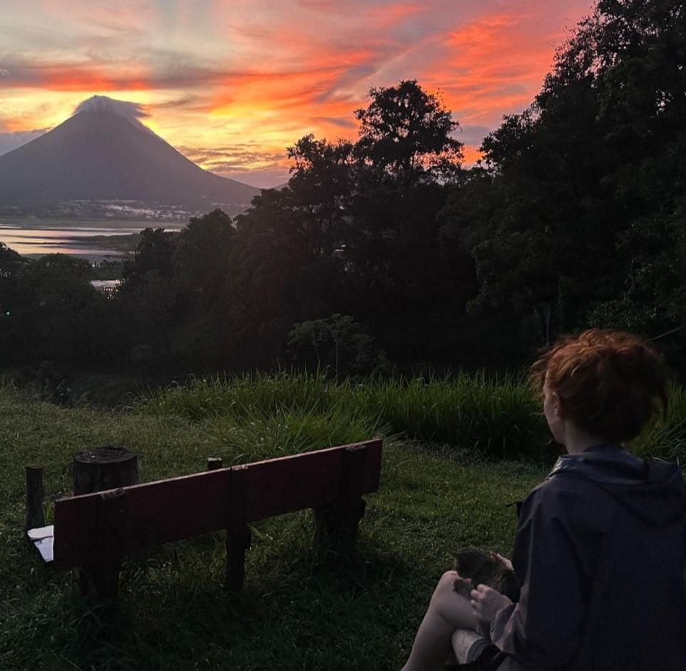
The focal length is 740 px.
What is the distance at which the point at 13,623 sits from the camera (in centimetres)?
276

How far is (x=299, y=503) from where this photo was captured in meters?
3.01

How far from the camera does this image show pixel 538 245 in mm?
20323

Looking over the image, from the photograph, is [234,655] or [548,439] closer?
[234,655]

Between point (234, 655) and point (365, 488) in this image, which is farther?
point (365, 488)

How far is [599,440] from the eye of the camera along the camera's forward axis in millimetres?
1640

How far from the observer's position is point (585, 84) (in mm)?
19985

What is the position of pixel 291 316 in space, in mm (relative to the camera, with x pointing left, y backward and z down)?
(2788, -40393, -1026)

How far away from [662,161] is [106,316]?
4444 centimetres

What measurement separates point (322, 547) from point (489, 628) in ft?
5.17

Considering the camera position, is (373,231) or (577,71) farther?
(373,231)

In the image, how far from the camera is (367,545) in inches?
135

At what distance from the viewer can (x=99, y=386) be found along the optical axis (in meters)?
47.8

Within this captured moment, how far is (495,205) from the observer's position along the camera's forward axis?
26480 mm

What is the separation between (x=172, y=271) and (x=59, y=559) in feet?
190

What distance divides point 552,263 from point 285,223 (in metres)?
23.7

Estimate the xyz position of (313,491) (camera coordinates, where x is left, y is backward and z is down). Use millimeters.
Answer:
(120, -3048, 635)

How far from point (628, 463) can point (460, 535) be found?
8.11ft

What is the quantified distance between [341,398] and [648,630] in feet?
18.3

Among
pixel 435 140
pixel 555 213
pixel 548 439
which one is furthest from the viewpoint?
pixel 435 140

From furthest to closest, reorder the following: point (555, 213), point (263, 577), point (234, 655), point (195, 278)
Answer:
point (195, 278) → point (555, 213) → point (263, 577) → point (234, 655)

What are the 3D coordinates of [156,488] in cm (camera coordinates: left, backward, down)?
(64, -257, 52)

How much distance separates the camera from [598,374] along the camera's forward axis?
161 centimetres
